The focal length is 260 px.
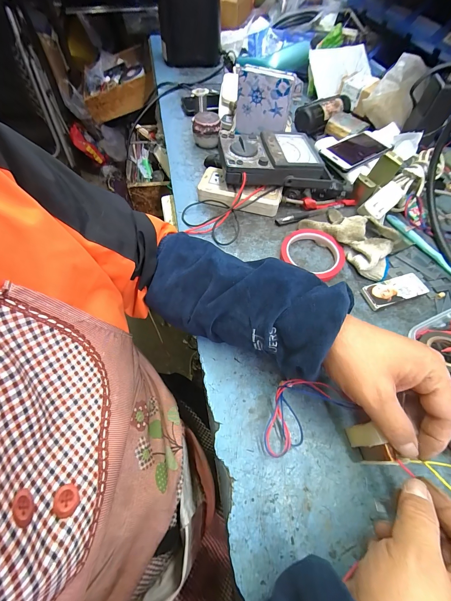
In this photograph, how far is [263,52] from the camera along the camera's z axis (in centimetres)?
73.1

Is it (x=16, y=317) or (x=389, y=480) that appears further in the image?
(x=389, y=480)

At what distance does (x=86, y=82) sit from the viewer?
1.161 m

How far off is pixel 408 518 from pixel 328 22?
1.205 meters

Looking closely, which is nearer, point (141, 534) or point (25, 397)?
point (25, 397)

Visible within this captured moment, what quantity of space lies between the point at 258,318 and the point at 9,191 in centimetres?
21.2

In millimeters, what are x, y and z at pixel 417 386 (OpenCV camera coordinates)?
(157, 70, 209)

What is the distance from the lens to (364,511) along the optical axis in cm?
25.2

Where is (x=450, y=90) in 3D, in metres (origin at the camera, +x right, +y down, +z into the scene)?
(0.418, -0.390, 0.476)

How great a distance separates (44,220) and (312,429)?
32.3 cm

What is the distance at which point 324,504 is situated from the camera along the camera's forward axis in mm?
253

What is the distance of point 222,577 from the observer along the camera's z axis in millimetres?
448

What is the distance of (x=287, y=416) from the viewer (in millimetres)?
294

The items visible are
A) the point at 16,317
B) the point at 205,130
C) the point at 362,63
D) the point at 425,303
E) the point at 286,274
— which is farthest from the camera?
the point at 362,63

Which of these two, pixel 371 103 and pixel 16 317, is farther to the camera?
pixel 371 103

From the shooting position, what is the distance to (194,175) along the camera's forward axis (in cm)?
52.9

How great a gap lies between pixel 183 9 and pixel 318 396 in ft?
3.158

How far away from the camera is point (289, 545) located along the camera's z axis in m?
0.236

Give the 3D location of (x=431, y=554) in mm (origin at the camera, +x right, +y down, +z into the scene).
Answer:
(138, 171, 172)

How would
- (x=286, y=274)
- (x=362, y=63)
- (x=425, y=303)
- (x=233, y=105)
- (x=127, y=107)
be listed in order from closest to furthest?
(x=286, y=274) → (x=425, y=303) → (x=233, y=105) → (x=362, y=63) → (x=127, y=107)

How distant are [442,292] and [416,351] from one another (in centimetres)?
25.2

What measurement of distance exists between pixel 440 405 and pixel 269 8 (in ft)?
4.058

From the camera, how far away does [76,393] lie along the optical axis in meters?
0.191
